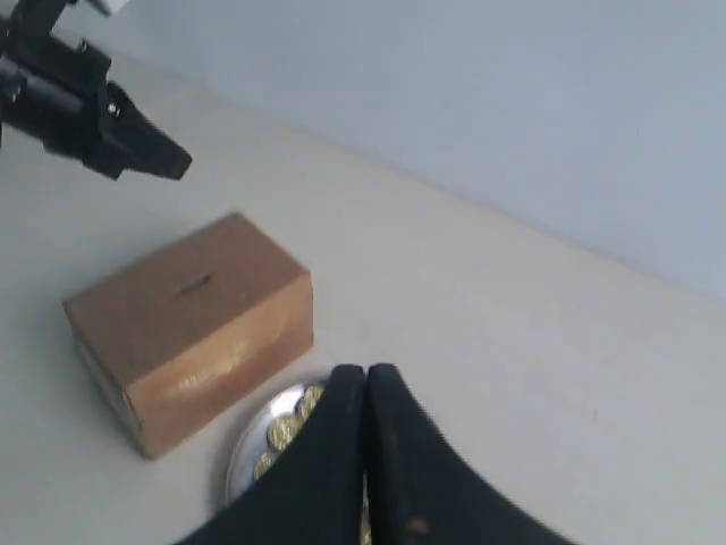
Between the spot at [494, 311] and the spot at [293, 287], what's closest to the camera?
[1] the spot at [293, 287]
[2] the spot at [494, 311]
1
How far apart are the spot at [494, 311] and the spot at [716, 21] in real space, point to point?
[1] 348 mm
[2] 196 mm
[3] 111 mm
1
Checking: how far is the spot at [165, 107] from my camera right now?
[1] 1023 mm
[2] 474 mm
1
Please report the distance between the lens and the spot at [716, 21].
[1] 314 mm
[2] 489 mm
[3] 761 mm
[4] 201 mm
2
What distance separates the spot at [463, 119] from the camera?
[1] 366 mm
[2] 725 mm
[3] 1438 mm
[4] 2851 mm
2
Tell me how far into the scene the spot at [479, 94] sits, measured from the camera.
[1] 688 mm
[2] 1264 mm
1
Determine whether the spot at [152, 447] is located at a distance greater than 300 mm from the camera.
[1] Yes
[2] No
1
